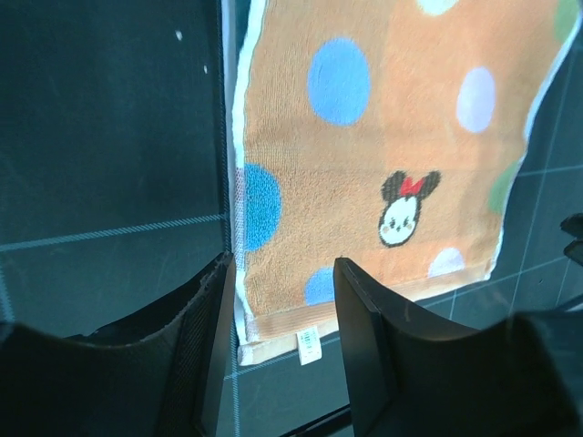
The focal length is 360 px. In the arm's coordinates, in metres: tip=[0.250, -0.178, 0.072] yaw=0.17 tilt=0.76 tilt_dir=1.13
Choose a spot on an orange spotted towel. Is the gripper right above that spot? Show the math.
Orange spotted towel: at (383, 113)
Going straight down, the gripper lands at: (240, 232)
Gap right in the picture ≈ 0.094 m
Gap up in the picture ≈ 0.062 m
Picture right, in the arm's axes = (cos(yaw), sin(yaw)) = (cos(0.17), sin(0.17)) = (0.986, 0.169)
Picture up, in the arm's axes = (-sin(yaw), cos(yaw)) = (-0.169, 0.986)
Move = gap right * picture right + gap up * picture up = 0.094 * (0.986, 0.169) + 0.062 * (-0.169, 0.986) = (0.082, 0.077) m
New position = tip + move = (0.250, -0.178) + (0.082, 0.077) = (0.332, -0.101) m
Length of the move = sqrt(0.082^2 + 0.077^2) = 0.112 m
Lined up (within 0.02 m)? 0.112 >= 0.02, so no
